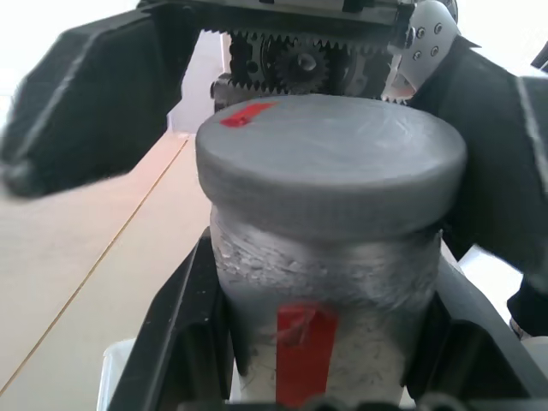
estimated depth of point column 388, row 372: 7 cm
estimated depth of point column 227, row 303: 7 cm
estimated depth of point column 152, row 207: 47 cm
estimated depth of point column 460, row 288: 7 cm
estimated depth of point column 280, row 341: 6 cm
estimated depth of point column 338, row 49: 9 cm
